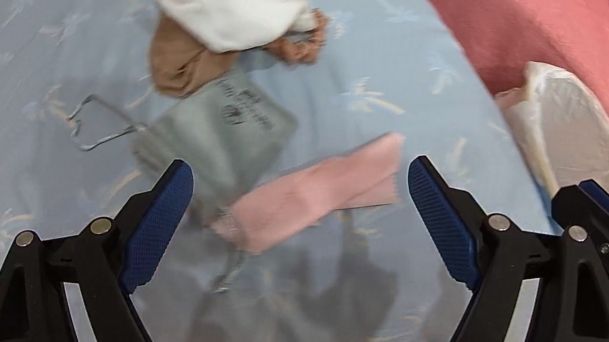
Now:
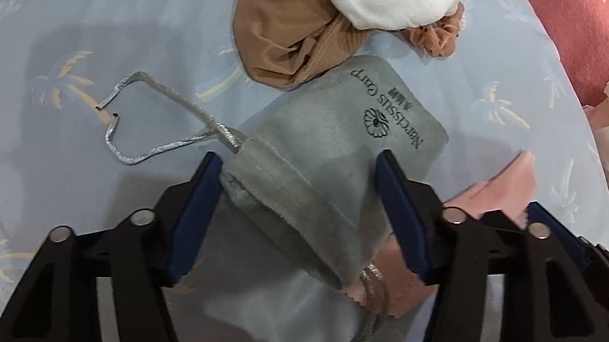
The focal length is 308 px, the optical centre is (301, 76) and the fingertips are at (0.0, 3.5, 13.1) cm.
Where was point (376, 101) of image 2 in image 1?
[232, 99]
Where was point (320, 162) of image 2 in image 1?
[193, 143]
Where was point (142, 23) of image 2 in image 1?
[92, 63]
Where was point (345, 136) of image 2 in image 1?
[208, 125]
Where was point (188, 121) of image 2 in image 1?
[121, 121]
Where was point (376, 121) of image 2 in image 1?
[232, 113]
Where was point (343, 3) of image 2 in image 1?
[202, 37]
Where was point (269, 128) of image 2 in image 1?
[160, 121]
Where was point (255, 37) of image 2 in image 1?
[155, 67]
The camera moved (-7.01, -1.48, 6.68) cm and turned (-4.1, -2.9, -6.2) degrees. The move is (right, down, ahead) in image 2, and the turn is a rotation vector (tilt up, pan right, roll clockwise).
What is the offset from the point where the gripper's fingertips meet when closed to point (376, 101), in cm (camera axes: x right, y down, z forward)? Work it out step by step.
Match in image 1: (232, 99)
Lens distortion: small
With the camera's turn undone = (232, 99) rotated by (4.1, 2.9, 6.2) degrees = (247, 70)
Disparity in x = 247 - 376 = -129 px
Pixels from centre = 247 - 301 = -54 px
Depth = (focal length · move right - pixels from centre · move ahead) / disparity = (308 · (-7.01) - (-54) · 6.68) / (-129) = (-2159.08 - (-360.72)) / (-129) = -1798.36 / (-129) = 13.9 cm
Right of the camera = (x - centre x) · depth / focal length = (376 - 301) · 13.9 / 308 = 3.4 cm
Down from the camera = (y - centre y) · depth / focal length = (101 - 76) · 13.9 / 308 = 1.1 cm
From the fingertips = (right, down, depth) - fingertips = (3.4, 1.1, 13.9) - (0.0, 3.5, 13.1) = (3.4, -2.4, 0.8) cm
If I closed now, would that point be between the fingertips? no
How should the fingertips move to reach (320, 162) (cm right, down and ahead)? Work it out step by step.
Match in image 1: (193, 143)
Lens distortion: too large to triangulate
Estimated depth ≈ 11.5 cm
Right of the camera = (x - centre x) · depth / focal length = (320 - 301) · 11.5 / 308 = 0.7 cm
Down from the camera = (y - centre y) · depth / focal length = (162 - 76) · 11.5 / 308 = 3.2 cm
From the fingertips = (right, down, depth) - fingertips = (0.7, 3.2, 11.5) - (0.0, 3.5, 13.1) = (0.7, -0.3, -1.6) cm
If I closed now, would that point be between the fingertips? yes
